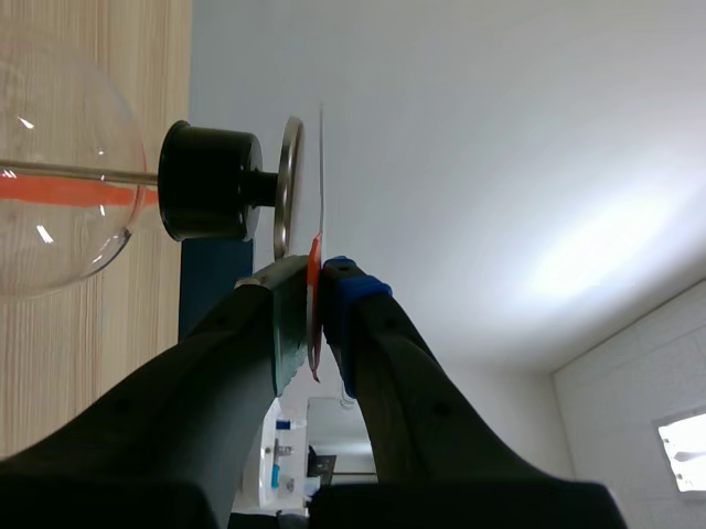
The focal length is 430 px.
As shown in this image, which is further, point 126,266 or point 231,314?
point 126,266

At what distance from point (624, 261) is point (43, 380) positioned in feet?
6.434

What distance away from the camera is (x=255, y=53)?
1002 mm

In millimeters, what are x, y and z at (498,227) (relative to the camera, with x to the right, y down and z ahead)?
(499, -125, 1569)

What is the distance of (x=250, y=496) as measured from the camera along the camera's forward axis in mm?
2239

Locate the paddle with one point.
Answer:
(322, 165)

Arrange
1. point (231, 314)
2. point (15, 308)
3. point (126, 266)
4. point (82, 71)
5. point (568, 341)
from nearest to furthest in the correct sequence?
point (231, 314)
point (15, 308)
point (82, 71)
point (126, 266)
point (568, 341)

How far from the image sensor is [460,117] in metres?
1.167

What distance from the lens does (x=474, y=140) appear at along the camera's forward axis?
1236 mm

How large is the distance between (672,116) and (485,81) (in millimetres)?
547

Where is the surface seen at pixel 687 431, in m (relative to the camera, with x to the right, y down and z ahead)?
(1.442, 0.749, 1.877)

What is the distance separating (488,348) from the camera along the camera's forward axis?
8.133ft

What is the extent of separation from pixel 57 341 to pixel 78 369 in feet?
0.125

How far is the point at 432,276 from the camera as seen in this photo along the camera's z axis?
72.52 inches

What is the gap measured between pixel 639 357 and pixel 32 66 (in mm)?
2567

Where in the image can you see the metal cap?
(289, 187)

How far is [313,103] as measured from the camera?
1.120 metres

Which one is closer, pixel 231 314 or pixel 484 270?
pixel 231 314

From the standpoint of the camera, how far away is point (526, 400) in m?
2.729
